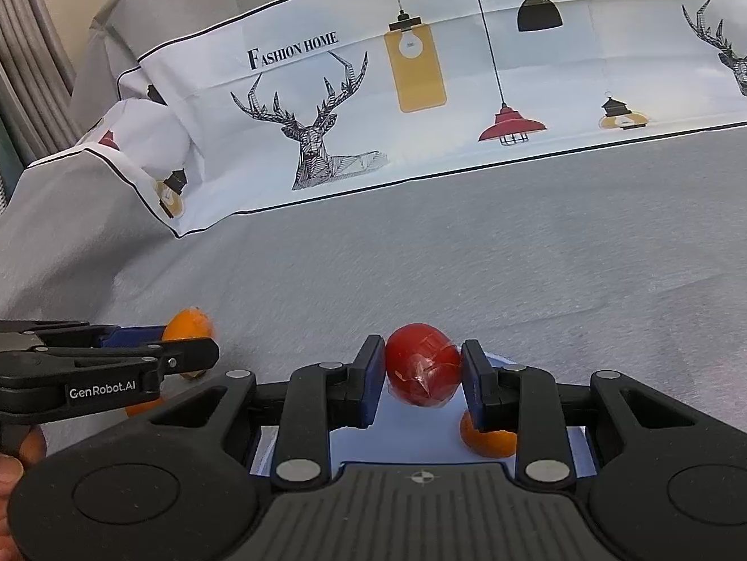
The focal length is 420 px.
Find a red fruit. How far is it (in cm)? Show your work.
Location: (423, 372)
Edge pixels: (423, 323), (423, 407)
Size in the image = 407 − 323 = 84 px
Real size ≈ 2.9 cm
Distance from the camera = focal length × real size / size in the image = 420 × 2.9 / 84 = 14.5 cm
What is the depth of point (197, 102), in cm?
50.5
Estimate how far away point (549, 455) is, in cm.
6.1
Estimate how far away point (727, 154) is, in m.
0.36
